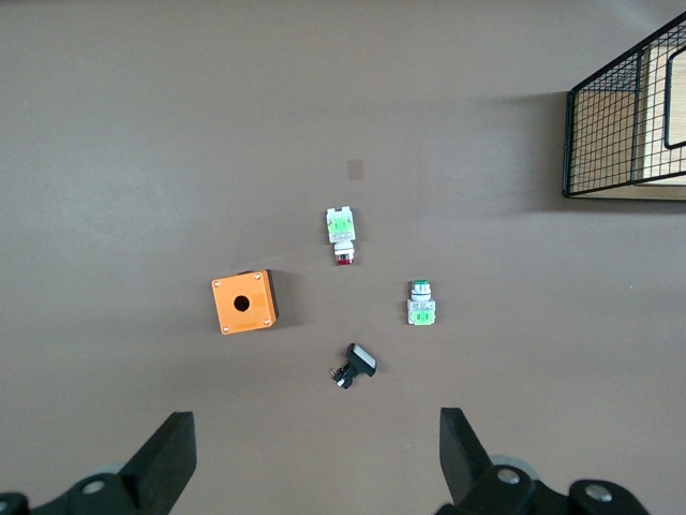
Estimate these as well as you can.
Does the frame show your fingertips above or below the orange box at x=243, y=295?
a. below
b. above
a.
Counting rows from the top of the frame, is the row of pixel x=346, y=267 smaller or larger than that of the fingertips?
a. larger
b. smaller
b.
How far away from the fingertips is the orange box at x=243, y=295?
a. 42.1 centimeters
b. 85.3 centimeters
a.
